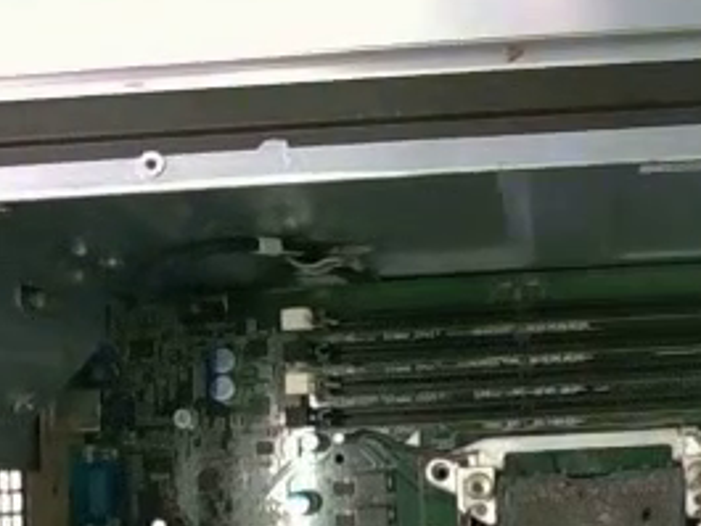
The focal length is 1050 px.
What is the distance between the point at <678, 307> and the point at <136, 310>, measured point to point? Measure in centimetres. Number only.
17.5
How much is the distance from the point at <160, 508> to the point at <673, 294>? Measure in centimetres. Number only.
17.7
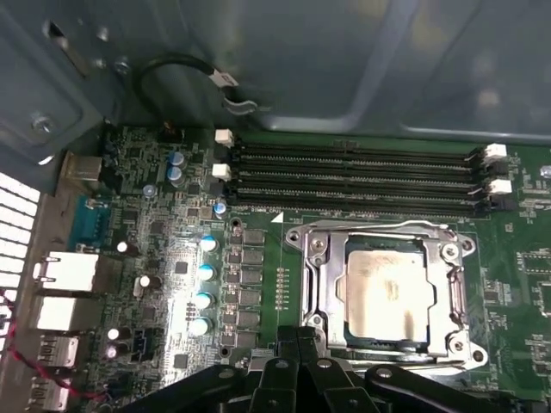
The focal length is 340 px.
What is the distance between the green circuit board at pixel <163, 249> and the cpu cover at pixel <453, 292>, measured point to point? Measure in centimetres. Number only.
15.2
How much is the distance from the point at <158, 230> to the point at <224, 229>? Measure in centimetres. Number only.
3.5
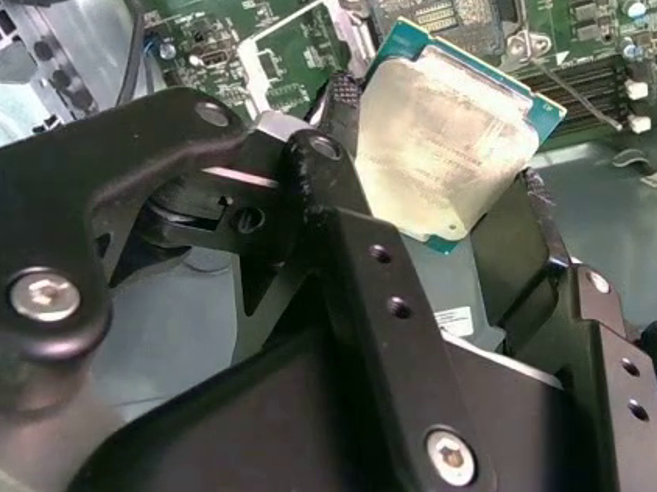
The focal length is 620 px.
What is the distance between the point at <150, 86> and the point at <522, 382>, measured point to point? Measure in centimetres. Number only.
30.0
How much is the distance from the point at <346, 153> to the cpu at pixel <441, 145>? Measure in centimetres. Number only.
3.3
